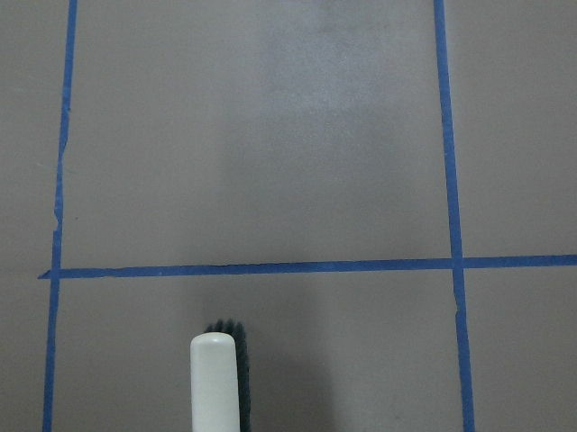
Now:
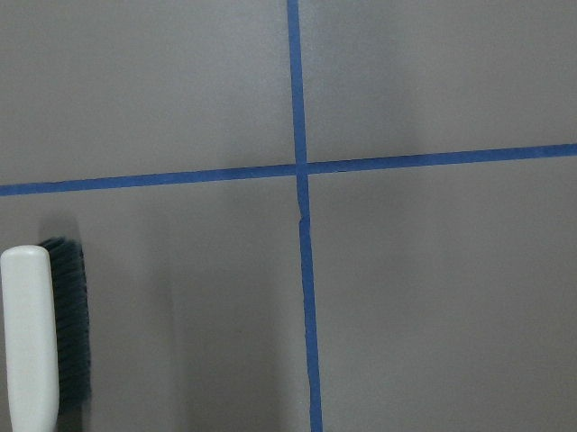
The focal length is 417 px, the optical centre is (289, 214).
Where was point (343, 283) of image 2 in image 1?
[500, 376]
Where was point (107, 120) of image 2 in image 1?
[271, 209]
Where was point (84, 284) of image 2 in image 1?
[246, 365]
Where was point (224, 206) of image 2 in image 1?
[381, 295]
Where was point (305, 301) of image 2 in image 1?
[462, 391]
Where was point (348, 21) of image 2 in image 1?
[499, 127]
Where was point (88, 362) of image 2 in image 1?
out of view
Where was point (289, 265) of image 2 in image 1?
[447, 356]
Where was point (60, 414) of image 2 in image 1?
out of view
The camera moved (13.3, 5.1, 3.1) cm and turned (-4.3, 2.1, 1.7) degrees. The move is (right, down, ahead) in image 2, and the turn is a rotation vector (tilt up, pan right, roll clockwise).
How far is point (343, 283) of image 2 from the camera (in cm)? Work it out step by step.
Match in image 1: (500, 376)
Lens distortion: small
Without the rotation = (500, 376) rotated by (4.3, -2.1, -1.7) degrees = (480, 333)
Disparity in x = 480 − 343 = 137 px
Pixels from centre = 480 − 289 = 191 px
Depth = (focal length × move right − pixels from centre × move ahead) ÷ disparity = (417 × 13.3 − 191 × 3.1) ÷ 137 = (5546.1 − 592.1) ÷ 137 = 4954 ÷ 137 = 36.2 cm
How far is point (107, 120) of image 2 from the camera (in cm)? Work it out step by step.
Match in image 1: (271, 209)
Lens distortion: small
Without the rotation = (271, 209) rotated by (4.3, -2.1, -1.7) degrees = (255, 178)
Disparity in x = 255 − 107 = 148 px
Pixels from centre = 255 − 289 = -34 px
Depth = (focal length × move right − pixels from centre × move ahead) ÷ disparity = (417 × 13.3 − (-34) × 3.1) ÷ 148 = (5546.1 − (-105.4)) ÷ 148 = 5651.5 ÷ 148 = 38.2 cm
